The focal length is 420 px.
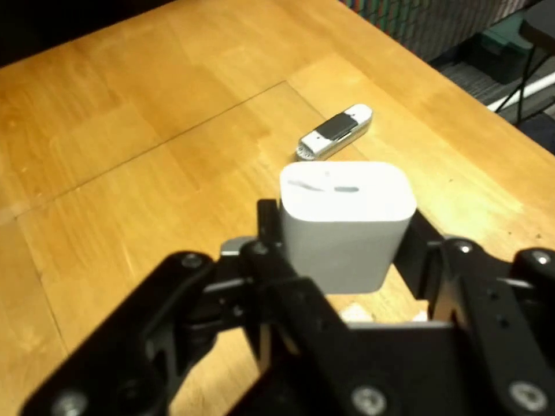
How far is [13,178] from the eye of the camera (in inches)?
16.28

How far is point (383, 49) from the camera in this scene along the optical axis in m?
0.506

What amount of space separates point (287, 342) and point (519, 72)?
5.480 feet

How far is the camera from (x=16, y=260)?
1.188 feet

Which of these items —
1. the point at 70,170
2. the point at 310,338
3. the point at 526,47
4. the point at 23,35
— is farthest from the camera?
the point at 526,47

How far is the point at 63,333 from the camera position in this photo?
1.067 ft

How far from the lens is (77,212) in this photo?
389 mm

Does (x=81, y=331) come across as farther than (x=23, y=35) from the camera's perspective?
No

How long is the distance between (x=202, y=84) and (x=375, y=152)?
211mm

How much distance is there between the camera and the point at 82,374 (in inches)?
3.02

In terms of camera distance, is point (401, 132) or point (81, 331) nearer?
point (81, 331)

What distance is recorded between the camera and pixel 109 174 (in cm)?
41.3

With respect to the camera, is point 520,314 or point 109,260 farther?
point 109,260

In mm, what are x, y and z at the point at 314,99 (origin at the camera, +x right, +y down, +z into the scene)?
(40, -118, 463)

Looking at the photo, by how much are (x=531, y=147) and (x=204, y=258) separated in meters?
0.407

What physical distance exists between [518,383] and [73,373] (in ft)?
0.260

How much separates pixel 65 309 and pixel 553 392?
13.56 inches

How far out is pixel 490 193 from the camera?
0.388 m

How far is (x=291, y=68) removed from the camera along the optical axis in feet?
1.618

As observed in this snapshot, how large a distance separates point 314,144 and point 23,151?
0.981 ft

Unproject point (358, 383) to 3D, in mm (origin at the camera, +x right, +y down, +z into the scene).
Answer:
(14, 30, 72)

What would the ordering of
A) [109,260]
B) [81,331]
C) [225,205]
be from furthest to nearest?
[225,205]
[109,260]
[81,331]

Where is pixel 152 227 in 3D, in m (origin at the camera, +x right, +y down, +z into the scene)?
(-0.112, 0.018, 0.377)
